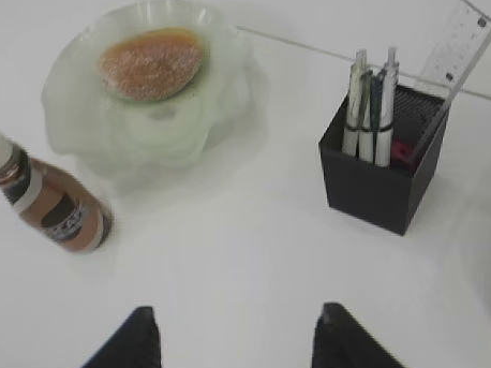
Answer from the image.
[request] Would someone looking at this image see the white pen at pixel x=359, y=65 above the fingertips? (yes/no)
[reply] yes
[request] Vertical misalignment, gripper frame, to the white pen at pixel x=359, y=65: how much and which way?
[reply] 1.0 centimeters up
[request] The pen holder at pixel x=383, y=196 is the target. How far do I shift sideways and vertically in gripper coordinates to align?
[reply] 12.0 centimeters right, 8.7 centimeters down
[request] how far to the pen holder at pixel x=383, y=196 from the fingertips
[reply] about 31.0 centimeters
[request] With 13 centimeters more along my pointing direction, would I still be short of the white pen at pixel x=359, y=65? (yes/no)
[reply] yes
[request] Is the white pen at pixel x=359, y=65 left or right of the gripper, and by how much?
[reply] 9.6 centimeters right
